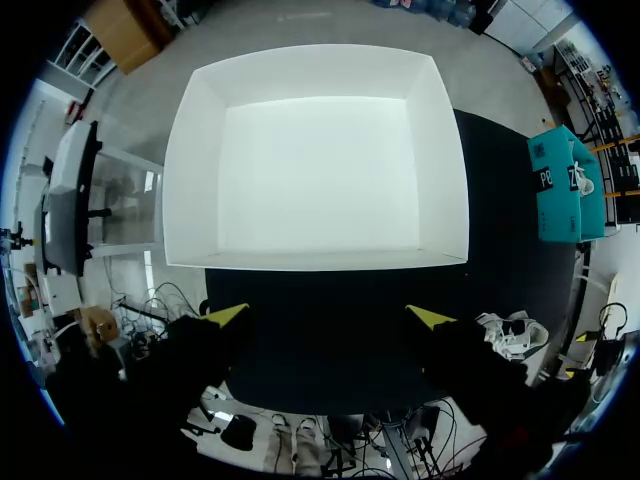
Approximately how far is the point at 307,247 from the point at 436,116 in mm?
294

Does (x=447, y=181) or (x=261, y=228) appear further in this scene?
(x=261, y=228)

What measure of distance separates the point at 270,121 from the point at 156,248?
103.3cm

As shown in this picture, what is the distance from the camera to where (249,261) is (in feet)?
0.87

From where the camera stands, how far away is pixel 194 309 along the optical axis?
115.7cm

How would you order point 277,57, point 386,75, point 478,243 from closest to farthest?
1. point 277,57
2. point 386,75
3. point 478,243

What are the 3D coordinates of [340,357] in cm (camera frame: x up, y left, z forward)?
(-23.4, -3.1, 35.7)

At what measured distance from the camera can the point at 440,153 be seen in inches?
9.94

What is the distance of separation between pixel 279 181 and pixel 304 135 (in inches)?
3.73

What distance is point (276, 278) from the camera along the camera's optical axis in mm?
355

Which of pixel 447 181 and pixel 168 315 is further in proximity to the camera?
pixel 168 315

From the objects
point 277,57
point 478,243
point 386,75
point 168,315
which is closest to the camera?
point 277,57

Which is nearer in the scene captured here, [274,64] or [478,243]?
[274,64]

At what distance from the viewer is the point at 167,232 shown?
21.6 centimetres

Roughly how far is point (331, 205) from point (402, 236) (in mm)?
133

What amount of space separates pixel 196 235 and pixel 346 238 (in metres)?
0.24

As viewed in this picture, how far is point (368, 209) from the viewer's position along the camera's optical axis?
0.35m

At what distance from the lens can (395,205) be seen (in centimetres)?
34.6

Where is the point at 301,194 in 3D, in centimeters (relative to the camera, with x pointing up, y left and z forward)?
(6.9, 3.8, 34.7)

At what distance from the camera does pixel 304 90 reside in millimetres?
324

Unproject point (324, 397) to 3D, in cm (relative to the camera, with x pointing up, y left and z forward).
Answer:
(-35.2, -0.1, 36.1)

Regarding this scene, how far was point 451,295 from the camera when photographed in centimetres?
35.1

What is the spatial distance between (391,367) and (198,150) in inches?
21.28
